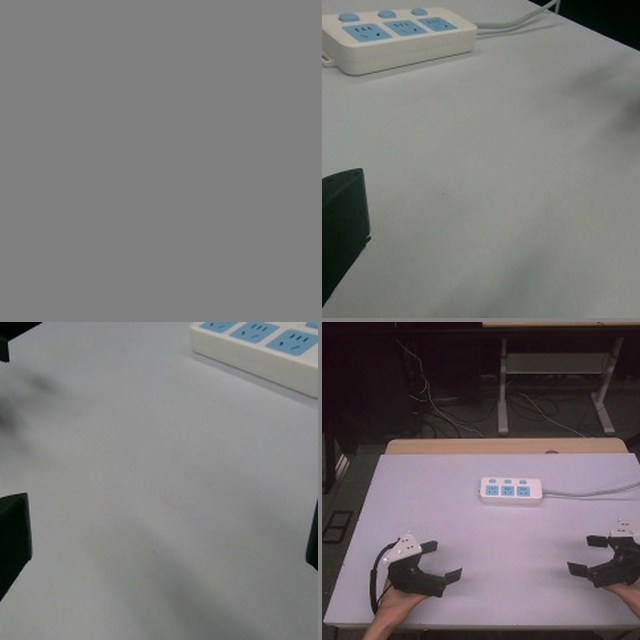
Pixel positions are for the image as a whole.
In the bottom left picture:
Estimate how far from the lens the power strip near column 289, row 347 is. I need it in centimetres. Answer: approximately 25.3cm
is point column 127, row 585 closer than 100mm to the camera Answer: no
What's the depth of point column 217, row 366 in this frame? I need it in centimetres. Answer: approximately 30.9cm
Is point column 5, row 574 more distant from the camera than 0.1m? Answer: no
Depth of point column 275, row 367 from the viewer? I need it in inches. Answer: approximately 10.3in
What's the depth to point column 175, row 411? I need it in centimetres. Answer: approximately 28.0cm
